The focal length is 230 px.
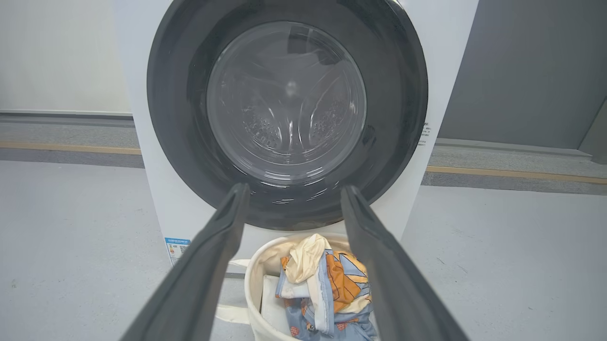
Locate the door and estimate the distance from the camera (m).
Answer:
[175, 95], 0.435 m

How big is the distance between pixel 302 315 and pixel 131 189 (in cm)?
108.9

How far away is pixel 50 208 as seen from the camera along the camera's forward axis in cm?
94.3

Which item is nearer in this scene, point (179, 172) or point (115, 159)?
point (179, 172)

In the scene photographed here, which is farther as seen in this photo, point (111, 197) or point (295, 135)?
point (111, 197)

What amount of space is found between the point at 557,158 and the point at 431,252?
64.39 inches

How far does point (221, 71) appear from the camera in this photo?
453 mm

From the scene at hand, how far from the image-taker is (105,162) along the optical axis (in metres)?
1.33

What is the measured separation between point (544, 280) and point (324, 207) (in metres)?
0.91

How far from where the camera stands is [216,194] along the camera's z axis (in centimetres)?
51.3

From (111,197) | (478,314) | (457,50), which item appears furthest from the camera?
(111,197)

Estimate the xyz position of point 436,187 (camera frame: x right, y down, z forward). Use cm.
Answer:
(77.1, 2.9, 135.7)

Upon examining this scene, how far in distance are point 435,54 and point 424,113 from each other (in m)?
0.11

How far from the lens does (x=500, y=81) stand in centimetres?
149.7

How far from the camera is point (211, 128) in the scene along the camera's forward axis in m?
0.51

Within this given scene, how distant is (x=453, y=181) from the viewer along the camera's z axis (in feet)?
4.45

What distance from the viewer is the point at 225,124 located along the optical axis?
0.51 meters

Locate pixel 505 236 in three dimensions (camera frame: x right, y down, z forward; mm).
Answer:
(893, 240, 1008)
